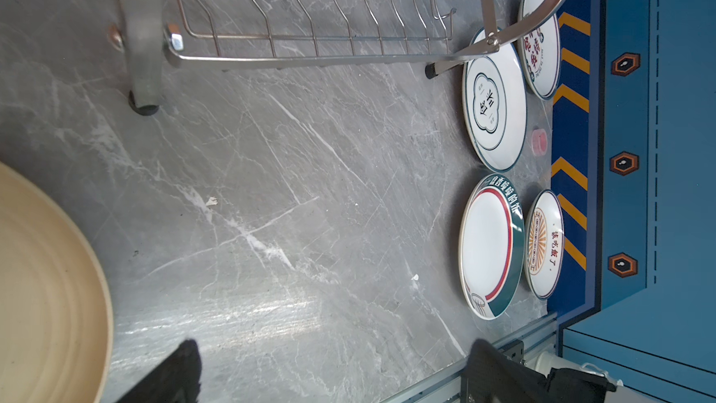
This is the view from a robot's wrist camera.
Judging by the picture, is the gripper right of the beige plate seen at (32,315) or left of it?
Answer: Right
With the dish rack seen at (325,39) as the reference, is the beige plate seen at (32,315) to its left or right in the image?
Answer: Left
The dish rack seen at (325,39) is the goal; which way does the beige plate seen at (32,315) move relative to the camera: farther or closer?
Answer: Farther
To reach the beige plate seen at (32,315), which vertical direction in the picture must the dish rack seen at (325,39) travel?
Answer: Down
